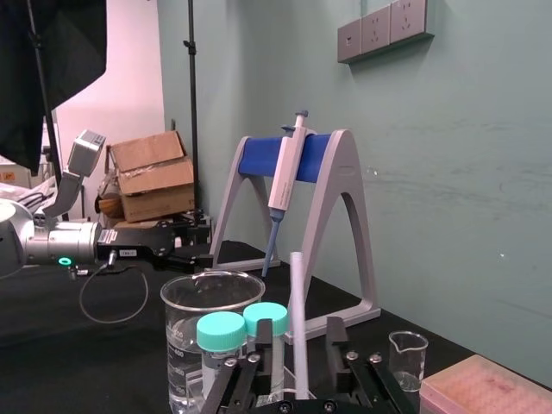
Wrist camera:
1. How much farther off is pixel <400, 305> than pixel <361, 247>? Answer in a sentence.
Pixel <400, 305> is more remote from the camera than pixel <361, 247> by 14.1 inches.
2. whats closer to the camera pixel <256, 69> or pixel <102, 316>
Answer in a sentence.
The nearer to the camera, of pixel <256, 69> and pixel <102, 316>, is pixel <102, 316>.
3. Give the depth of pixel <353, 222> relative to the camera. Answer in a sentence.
Pixel <353, 222> sits 18.7 inches from the camera.
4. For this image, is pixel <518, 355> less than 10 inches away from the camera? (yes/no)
No.
